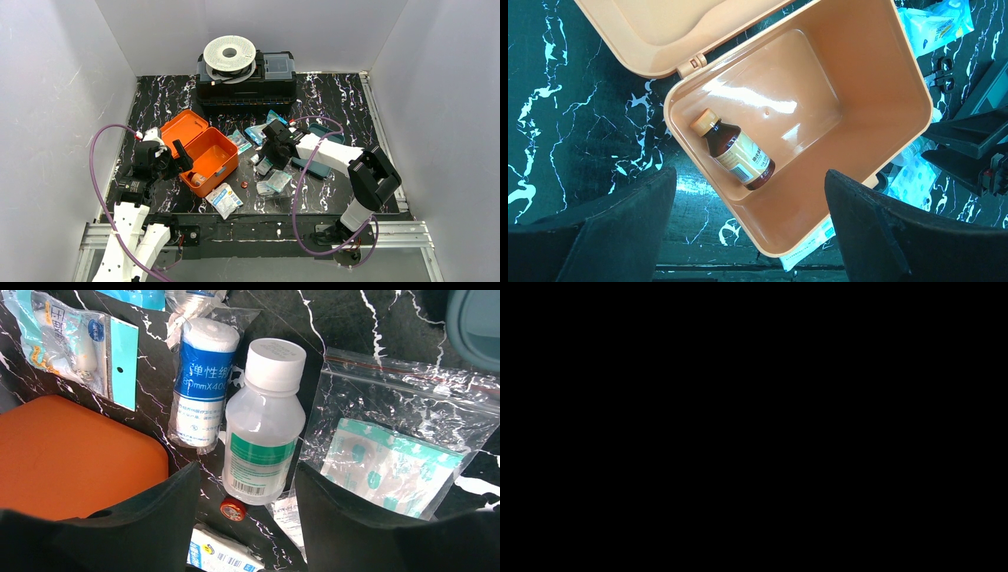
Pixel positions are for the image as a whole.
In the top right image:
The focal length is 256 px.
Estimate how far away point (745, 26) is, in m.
0.180
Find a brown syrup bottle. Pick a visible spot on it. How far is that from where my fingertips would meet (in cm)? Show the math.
Where the fingertips would meet: at (748, 173), depth ≈ 14.9 cm
Brown syrup bottle: at (734, 151), depth ≈ 26.3 cm
Forward = object depth - fingertip depth = 26.3 - 14.9 = 11.4 cm
Right of the fingertips ≈ -1.6 cm
Down from the fingertips ≈ -0.9 cm
Total distance = √(forward² + right² + down²) = √(11.4² + (-1.6)² + (-0.9)²) = 11.5 cm
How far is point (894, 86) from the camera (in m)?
0.264
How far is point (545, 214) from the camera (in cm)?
25.1
